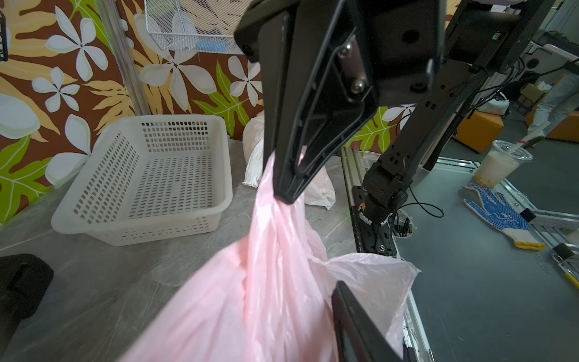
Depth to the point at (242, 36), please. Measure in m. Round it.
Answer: Approximately 0.12m.
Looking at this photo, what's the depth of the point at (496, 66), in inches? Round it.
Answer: Approximately 11in.
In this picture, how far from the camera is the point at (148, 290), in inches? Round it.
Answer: Approximately 14in.
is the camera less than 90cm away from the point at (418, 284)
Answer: Yes.
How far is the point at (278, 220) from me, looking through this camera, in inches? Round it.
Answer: Approximately 4in.
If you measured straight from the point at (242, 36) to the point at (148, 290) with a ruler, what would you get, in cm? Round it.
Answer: Approximately 40cm.
